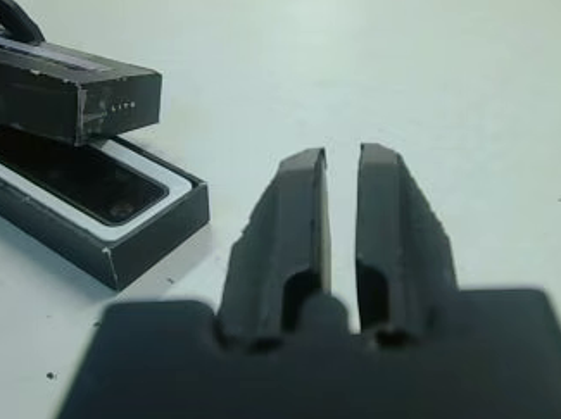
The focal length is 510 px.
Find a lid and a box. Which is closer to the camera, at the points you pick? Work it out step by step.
Lid: at (30, 80), depth ≈ 19.8 cm
Box: at (99, 226), depth ≈ 17.6 cm
Compare the depths: 17.6 < 19.8
Answer: box
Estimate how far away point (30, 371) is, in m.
0.16
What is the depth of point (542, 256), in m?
0.22
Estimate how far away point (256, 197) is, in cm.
23.1
